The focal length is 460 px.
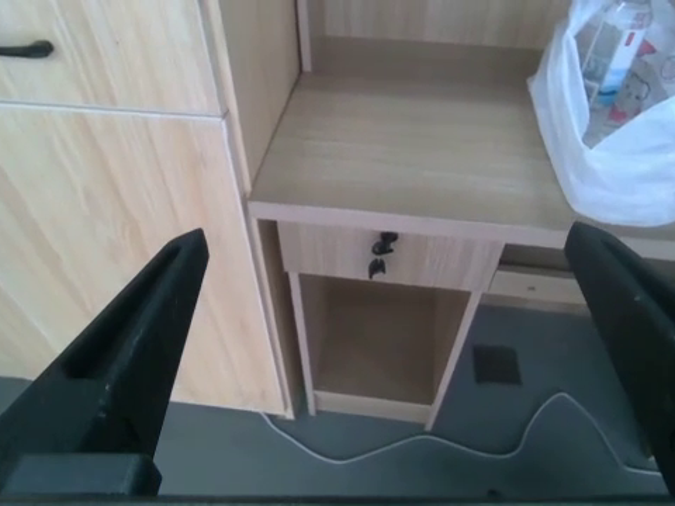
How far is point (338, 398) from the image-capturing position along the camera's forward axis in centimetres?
87.5

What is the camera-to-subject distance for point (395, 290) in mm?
1013

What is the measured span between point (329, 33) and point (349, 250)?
40.1 cm

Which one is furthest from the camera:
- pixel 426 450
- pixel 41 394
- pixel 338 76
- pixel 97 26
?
pixel 426 450

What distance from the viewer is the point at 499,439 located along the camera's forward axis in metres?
0.91

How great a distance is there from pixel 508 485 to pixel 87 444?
964mm

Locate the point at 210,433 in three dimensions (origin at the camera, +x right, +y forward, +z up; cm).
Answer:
(-24.9, 89.0, -35.4)

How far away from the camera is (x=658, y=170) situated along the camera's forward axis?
1.463 feet

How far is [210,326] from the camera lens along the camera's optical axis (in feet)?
2.21

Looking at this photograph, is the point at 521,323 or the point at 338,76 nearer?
the point at 338,76

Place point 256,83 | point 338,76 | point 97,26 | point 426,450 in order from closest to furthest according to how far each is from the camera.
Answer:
point 97,26
point 256,83
point 338,76
point 426,450

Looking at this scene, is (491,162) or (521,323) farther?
(521,323)

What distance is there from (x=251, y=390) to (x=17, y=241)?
16.62 inches

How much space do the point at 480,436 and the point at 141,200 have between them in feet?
2.53

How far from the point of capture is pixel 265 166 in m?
0.54

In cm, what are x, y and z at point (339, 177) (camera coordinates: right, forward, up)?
(0.2, 53.1, 8.6)

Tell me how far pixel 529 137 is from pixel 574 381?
64.3 cm

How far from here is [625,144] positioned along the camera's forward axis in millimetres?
438

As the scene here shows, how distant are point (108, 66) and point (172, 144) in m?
0.09

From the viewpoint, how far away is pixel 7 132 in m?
0.47

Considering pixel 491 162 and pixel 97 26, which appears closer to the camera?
pixel 97 26

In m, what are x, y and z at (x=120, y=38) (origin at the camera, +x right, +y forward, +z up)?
(-0.183, 0.389, 0.180)

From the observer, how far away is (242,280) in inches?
23.37
